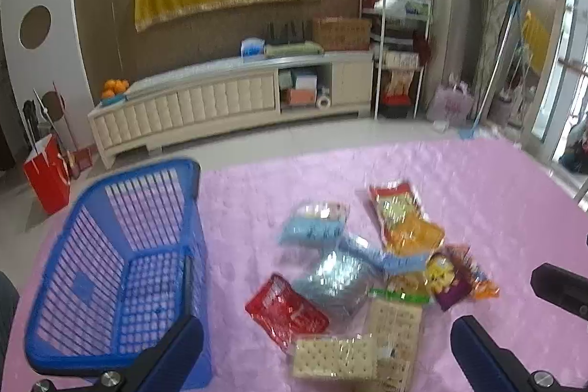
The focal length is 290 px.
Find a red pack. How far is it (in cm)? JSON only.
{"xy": [277, 307], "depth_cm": 32.0}
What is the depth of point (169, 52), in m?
1.407
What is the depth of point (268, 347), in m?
0.287
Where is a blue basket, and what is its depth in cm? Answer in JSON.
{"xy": [110, 294], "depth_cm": 31.0}
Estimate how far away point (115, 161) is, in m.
1.458
